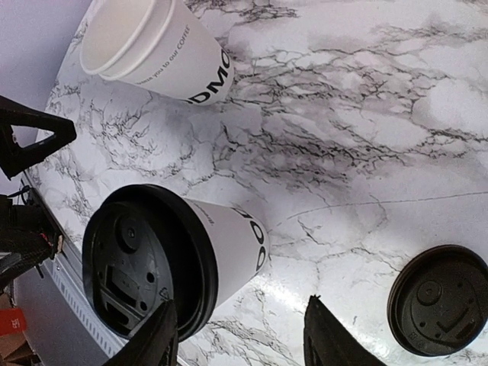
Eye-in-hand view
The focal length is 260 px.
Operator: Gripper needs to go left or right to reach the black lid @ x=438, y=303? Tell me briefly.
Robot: I'd say right.
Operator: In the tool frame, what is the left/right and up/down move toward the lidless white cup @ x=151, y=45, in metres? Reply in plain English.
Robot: Needs 0.056 m left and 0.101 m up to point at the lidless white cup @ x=151, y=45.
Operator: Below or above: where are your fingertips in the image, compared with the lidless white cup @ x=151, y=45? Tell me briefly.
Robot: The fingertips appear below the lidless white cup @ x=151, y=45 in the image.
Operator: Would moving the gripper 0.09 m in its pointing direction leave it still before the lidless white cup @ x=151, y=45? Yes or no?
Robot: Yes.
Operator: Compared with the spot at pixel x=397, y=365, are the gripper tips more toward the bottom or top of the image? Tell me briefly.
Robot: The gripper tips are nearer the top of the image than the spot at pixel x=397, y=365.
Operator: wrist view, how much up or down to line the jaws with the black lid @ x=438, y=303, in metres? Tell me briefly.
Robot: Should be 0.046 m down.
